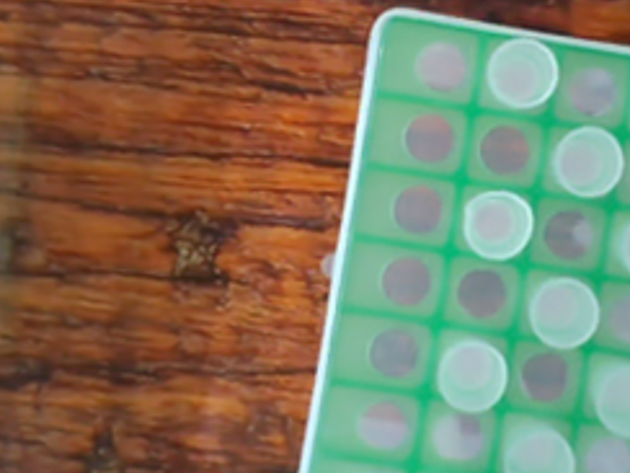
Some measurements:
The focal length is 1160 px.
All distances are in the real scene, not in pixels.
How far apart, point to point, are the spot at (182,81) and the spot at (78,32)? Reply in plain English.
Straight-line distance, the spot at (182,81) to the spot at (78,32): 3.8 centimetres.
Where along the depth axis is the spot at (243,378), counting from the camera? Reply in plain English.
In this image, the depth of the spot at (243,378) is roughly 40.9 centimetres.
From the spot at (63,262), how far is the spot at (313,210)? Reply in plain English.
Straight-line distance, the spot at (63,262) to the spot at (313,210): 8.7 centimetres.
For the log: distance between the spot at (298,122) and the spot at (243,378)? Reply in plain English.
The spot at (298,122) and the spot at (243,378) sit about 9.0 centimetres from each other.
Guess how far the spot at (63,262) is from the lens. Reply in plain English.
As far as I can tell, the spot at (63,262) is 41.3 centimetres from the camera.
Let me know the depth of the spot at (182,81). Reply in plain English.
The camera sees the spot at (182,81) at a depth of 40.8 centimetres.
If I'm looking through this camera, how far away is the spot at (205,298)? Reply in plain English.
Seen from the camera, the spot at (205,298) lies at a depth of 40.9 centimetres.
